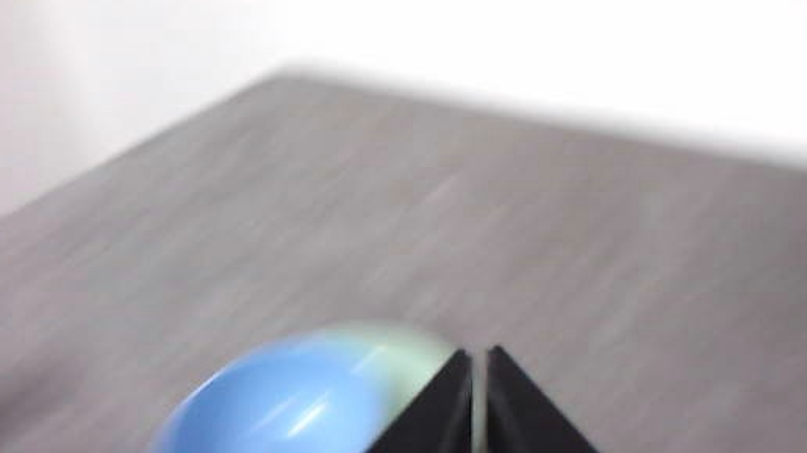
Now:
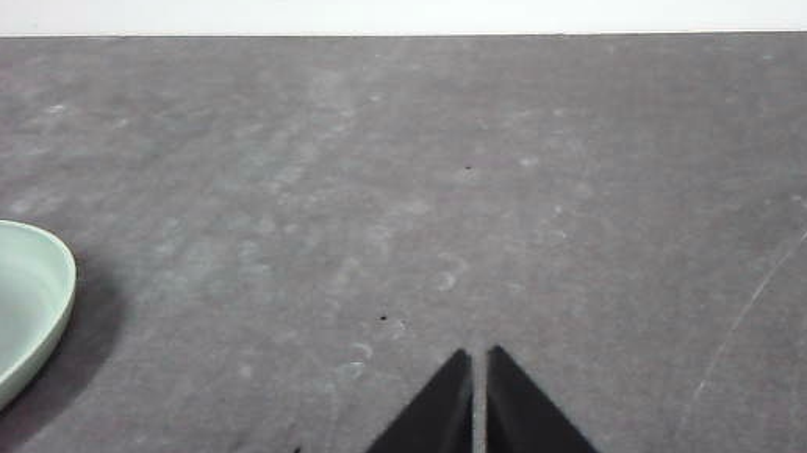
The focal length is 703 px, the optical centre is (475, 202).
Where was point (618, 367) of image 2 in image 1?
out of view
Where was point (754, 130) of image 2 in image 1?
out of view
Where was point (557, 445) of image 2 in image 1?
on the gripper
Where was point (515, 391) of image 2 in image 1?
on the gripper
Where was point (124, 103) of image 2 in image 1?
[500, 182]
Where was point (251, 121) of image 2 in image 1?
[602, 227]
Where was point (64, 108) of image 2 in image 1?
[456, 177]
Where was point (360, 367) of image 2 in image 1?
out of view
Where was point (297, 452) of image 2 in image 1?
out of view
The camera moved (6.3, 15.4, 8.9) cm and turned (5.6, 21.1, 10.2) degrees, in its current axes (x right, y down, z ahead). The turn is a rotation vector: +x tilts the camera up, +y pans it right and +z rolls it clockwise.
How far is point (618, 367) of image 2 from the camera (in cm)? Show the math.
Same point in image 1: out of view, so can't triangulate
Depth by eye: about 30.9 cm
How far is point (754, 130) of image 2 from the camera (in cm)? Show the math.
Same point in image 1: out of view, so can't triangulate
Depth by eye: about 50.6 cm
